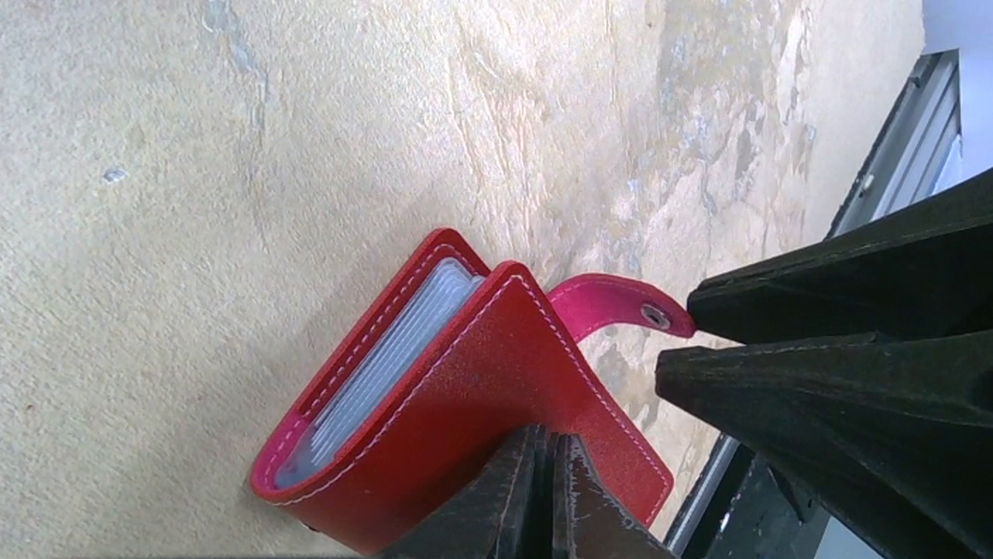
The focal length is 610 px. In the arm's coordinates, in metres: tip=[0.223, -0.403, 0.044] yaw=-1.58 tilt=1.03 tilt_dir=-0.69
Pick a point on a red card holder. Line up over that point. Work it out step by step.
Red card holder: at (498, 377)
Where the gripper would land: (461, 417)
Gap right in the image ≈ -0.012 m, after correcting for the viewing angle (in raw pixels, the point is right of the landing spot)
Gap up in the image ≈ 0.017 m
Image right, in the arm's axes = (cos(yaw), sin(yaw)) = (cos(-1.58), sin(-1.58)) = (-0.009, -1.000)
Image up, in the arm's axes = (-sin(yaw), cos(yaw)) = (1.000, -0.009)
Move = gap right · image right + gap up · image up = -0.012 · (-0.009, -1.000) + 0.017 · (1.000, -0.009) = (0.017, 0.012) m
New position = tip + move = (0.223, -0.403) + (0.017, 0.012) = (0.240, -0.391) m
Distance to move = √(0.017² + 0.012²) = 0.021 m
Lined up already (within 0.02 m)? 0.021 ≥ 0.02, so no
